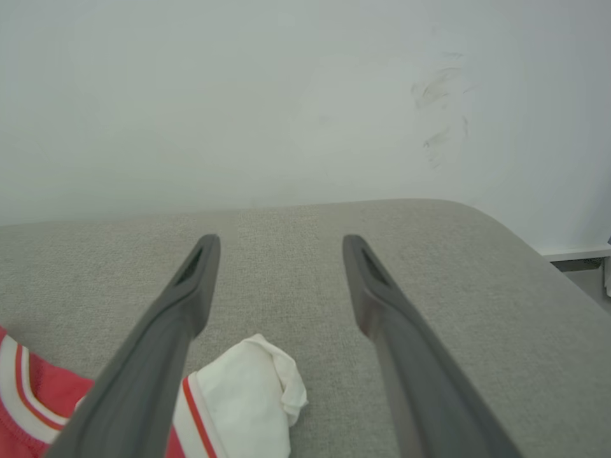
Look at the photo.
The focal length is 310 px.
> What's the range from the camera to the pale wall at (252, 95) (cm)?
50.9
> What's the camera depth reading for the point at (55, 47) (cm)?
42.7
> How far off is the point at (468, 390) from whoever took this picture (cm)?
6.1
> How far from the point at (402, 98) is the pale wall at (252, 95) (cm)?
25.8
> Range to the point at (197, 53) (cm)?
46.4
